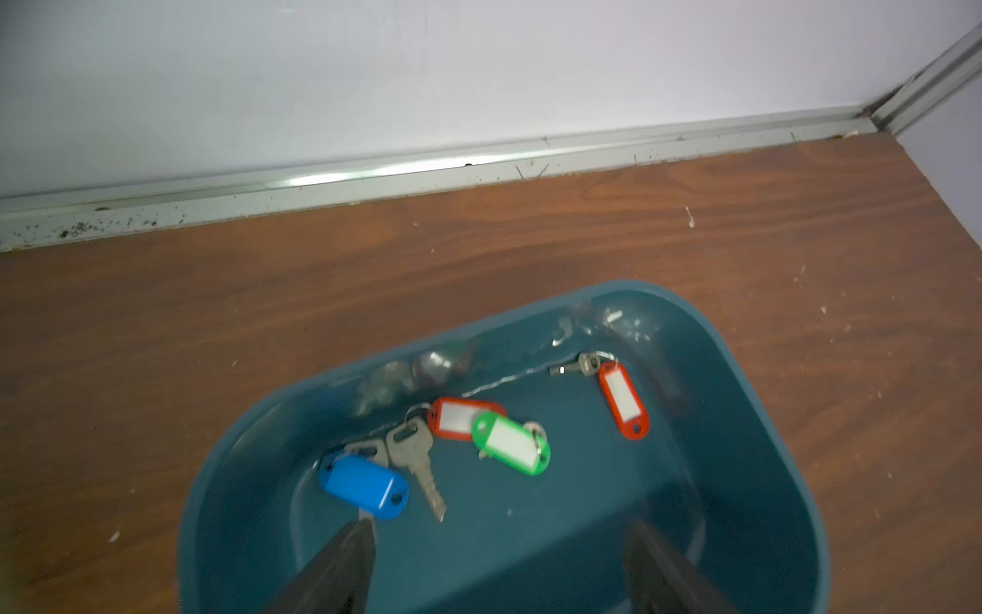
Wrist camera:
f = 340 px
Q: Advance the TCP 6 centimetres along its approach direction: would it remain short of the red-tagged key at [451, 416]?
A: yes
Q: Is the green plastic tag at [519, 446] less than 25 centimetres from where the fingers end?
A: yes
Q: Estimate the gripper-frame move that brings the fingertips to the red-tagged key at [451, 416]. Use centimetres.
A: 2.3 left / 4.4 down / 9.6 forward
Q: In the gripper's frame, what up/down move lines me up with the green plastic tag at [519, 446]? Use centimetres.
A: 5.6 down
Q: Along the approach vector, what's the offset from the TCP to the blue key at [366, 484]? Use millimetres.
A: 65
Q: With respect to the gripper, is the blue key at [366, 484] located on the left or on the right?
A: left
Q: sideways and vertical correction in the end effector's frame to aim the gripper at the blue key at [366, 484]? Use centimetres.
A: 6.5 left / 6.0 down
